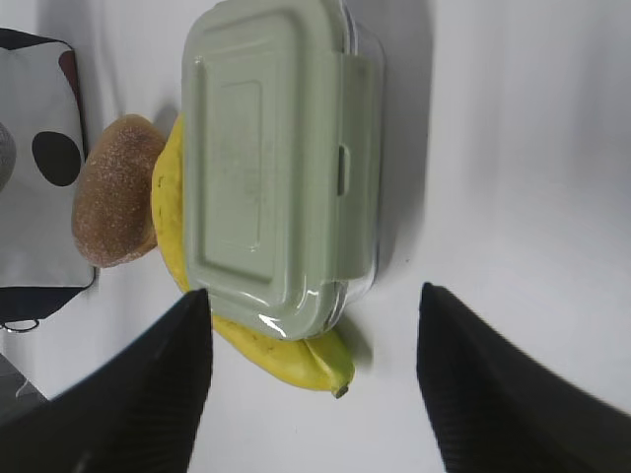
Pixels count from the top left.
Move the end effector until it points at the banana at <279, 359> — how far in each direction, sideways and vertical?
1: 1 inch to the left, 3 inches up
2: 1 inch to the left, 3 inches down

2: 1 inch to the left, 3 inches down

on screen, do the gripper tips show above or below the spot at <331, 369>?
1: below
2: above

2: above

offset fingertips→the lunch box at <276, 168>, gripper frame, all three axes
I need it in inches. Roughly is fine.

1 inch to the left, 0 inches up, 3 inches forward

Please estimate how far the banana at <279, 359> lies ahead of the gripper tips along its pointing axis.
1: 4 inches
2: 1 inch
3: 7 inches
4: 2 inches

1: 4 inches

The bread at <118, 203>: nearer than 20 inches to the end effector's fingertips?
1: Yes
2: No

1: Yes

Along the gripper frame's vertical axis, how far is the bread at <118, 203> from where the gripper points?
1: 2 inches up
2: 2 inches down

2: 2 inches down

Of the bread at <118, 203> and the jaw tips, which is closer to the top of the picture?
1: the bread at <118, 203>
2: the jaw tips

1: the bread at <118, 203>

